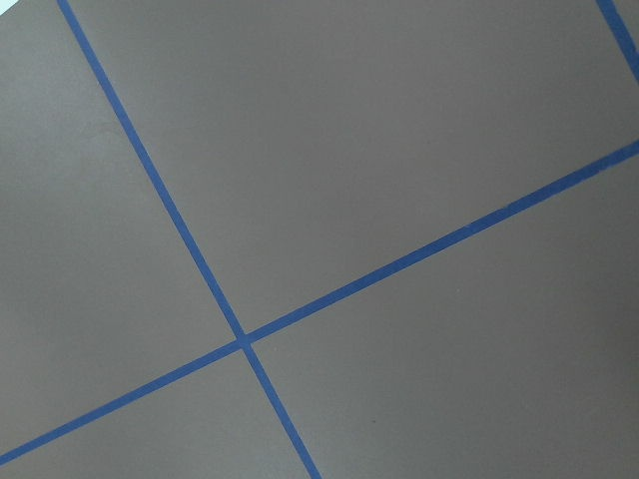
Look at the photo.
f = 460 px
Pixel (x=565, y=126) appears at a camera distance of 37.2 centimeters.
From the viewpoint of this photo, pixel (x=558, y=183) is 37.8 centimeters away.
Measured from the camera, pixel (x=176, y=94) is 43.2 centimeters away.
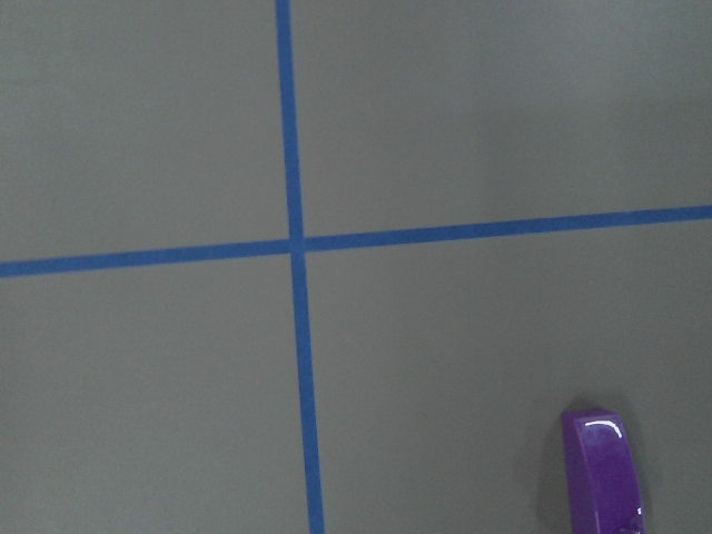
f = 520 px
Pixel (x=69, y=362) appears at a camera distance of 34.1 centimeters.
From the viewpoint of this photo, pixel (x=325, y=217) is 35.5 centimeters away.
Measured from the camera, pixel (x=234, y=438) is 34.5 centimeters away.
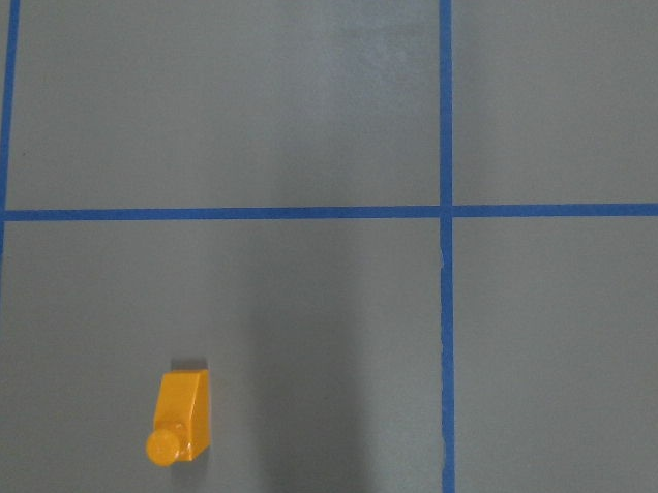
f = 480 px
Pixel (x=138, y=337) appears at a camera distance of 41.5 centimeters.
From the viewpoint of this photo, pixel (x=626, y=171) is 37.7 centimeters away.
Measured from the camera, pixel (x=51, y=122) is 43.9 centimeters away.
